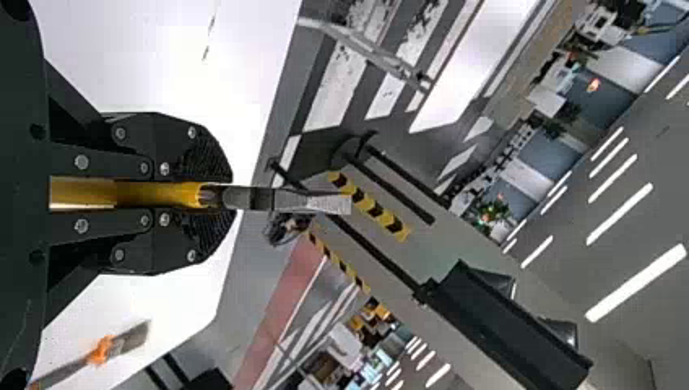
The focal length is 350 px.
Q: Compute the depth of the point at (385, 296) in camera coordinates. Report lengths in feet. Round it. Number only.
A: 9
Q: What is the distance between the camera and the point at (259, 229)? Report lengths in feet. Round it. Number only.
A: 9
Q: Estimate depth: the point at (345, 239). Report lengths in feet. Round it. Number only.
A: 10
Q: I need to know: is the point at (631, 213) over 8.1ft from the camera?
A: Yes
